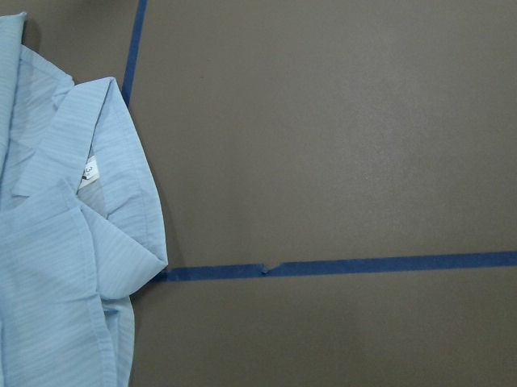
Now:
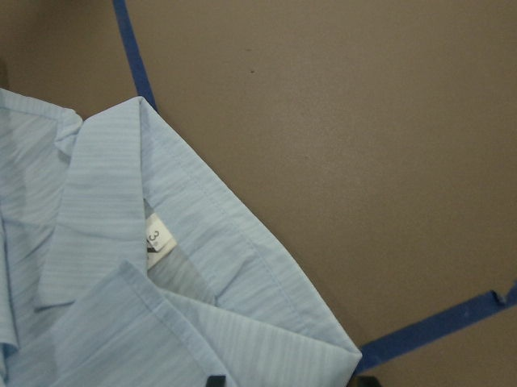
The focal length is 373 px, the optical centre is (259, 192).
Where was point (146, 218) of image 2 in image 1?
[88, 157]
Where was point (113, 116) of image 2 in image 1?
[92, 86]
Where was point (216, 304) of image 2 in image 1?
[107, 218]
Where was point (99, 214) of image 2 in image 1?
[63, 148]
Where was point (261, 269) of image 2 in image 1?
[137, 204]
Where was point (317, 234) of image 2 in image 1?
[180, 192]
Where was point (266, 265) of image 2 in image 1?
[141, 203]
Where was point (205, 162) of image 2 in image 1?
[136, 130]
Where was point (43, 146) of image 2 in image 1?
[45, 97]
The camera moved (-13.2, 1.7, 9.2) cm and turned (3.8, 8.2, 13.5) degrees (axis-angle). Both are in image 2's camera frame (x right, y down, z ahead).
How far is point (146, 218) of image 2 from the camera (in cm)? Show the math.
Match in image 1: (88, 157)
Lens distortion: small
With the camera's turn undone = (88, 157) rotated by (-3.8, -8.2, -13.5) degrees = (18, 231)
Shift in x = 18 - 146 = -128 px
Pixels from centre = 18 - 259 = -241 px
Depth = (focal length * move right - pixels from centre * move ahead) / shift = (373 * (-13.2) - (-241) * 9.2) / (-128) = (-4923.6 - (-2217.2)) / (-128) = -2706.4 / (-128) = 21.1 cm
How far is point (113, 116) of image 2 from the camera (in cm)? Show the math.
Match in image 1: (92, 86)
Lens distortion: small
With the camera's turn undone = (92, 86) rotated by (-3.8, -8.2, -13.5) degrees = (7, 155)
Shift in x = 7 - 113 = -106 px
Pixels from centre = 7 - 259 = -252 px
Depth = (focal length * move right - pixels from centre * move ahead) / shift = (373 * (-13.2) - (-252) * 9.2) / (-106) = (-4923.6 - (-2318.4)) / (-106) = -2605.2 / (-106) = 24.6 cm
